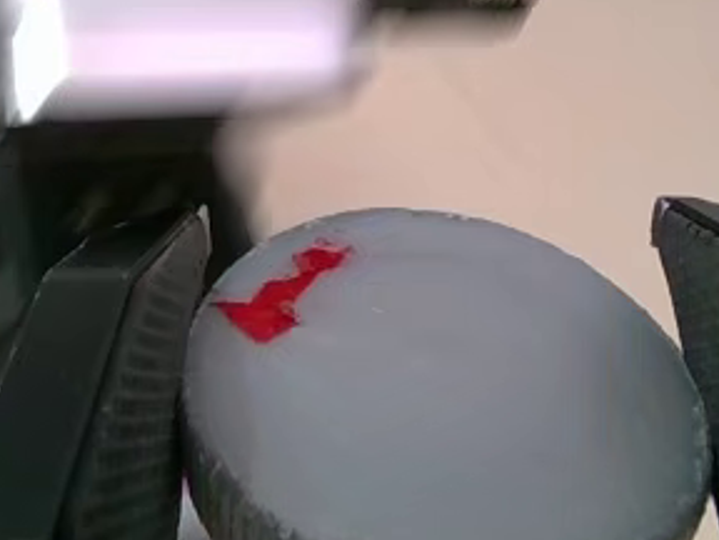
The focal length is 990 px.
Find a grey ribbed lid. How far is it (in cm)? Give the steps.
Pixel: (448, 453)
Edge pixels: (185, 417), (707, 464)
Size in pixels = √((707 - 185)² + (464 - 417)²) = 524 px
Physical size ≈ 4.5 cm
Depth = focal length · physical size / size in pixels = 990 · 4.5 / 524 = 8.5 cm
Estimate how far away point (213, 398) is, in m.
0.09
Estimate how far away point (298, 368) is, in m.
0.09
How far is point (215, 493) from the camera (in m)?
0.08
